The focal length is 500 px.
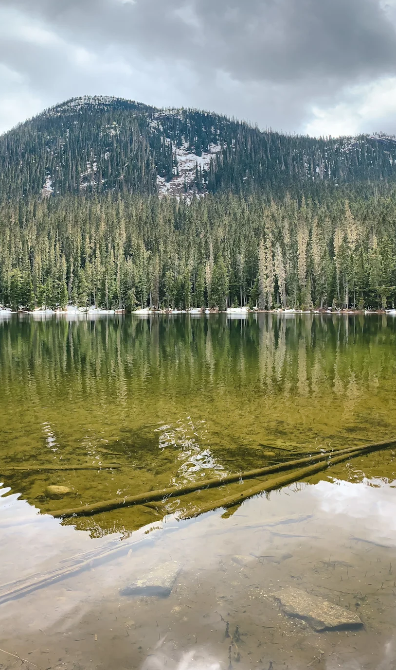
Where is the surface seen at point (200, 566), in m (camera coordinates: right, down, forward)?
(0.04, 3.00, 6.28)

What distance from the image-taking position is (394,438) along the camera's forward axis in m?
12.1

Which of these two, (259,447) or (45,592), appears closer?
(45,592)

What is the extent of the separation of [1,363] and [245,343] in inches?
779

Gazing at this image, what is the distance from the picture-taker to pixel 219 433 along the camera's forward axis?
1262cm

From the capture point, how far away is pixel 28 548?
6.75 metres

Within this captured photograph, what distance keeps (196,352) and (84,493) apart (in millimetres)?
24717

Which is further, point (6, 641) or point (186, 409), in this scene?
point (186, 409)

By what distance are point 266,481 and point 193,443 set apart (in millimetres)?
2878

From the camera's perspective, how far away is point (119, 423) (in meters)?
13.9

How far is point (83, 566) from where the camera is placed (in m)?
6.21

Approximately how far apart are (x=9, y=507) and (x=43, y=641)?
3787mm

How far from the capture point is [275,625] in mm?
5091

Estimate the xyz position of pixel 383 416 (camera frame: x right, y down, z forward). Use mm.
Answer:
(5293, 2392, 14567)

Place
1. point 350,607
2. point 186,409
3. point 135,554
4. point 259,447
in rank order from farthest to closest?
point 186,409
point 259,447
point 135,554
point 350,607

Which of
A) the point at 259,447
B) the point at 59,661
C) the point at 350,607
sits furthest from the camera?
the point at 259,447

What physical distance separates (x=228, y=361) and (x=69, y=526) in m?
21.3

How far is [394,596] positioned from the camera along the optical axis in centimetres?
563

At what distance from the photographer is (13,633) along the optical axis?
4.90m

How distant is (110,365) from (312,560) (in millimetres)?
21271

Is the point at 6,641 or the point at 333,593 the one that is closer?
the point at 6,641

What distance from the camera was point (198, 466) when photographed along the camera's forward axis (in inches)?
398

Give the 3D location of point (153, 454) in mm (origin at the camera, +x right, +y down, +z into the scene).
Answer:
(-987, 2686, 10940)
